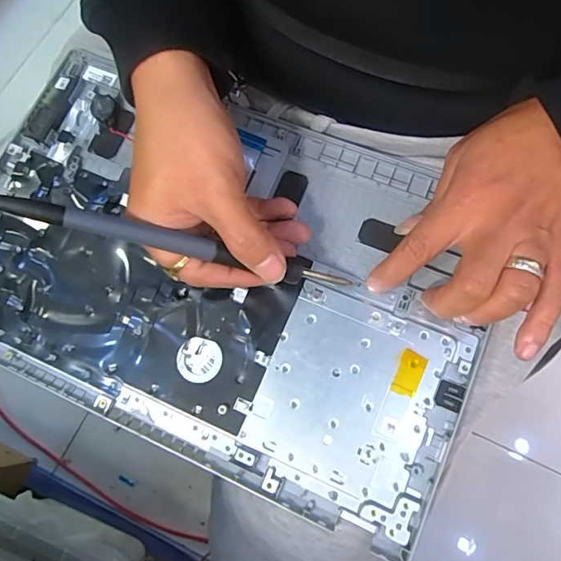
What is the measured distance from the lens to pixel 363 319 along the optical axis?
1.021ft

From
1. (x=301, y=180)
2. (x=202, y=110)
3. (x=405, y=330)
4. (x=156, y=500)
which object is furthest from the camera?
(x=156, y=500)

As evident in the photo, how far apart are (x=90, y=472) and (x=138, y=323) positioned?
2.259ft

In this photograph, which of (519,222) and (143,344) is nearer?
(519,222)

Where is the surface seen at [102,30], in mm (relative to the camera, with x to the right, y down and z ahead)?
(-108, -151, 284)

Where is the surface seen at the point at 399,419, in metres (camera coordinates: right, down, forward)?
(0.073, 0.085, 0.292)

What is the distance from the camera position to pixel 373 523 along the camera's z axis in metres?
0.278

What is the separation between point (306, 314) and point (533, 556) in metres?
0.892

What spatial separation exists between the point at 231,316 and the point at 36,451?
769mm

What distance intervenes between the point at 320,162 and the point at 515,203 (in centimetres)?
13.3

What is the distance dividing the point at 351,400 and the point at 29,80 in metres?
1.287

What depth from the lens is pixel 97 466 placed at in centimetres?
87.8

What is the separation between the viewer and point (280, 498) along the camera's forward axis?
0.286m

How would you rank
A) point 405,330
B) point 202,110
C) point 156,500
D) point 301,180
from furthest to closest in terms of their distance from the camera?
point 156,500 → point 301,180 → point 405,330 → point 202,110

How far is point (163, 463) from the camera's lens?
87.1 cm

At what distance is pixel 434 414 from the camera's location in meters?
0.291

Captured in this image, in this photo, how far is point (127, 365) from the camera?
31.6cm

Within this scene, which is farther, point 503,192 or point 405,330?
point 405,330

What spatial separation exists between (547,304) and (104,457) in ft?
2.765

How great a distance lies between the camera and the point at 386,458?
0.288m

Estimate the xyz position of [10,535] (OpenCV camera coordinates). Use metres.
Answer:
(-0.300, 0.283, 0.524)

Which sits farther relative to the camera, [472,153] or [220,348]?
[220,348]
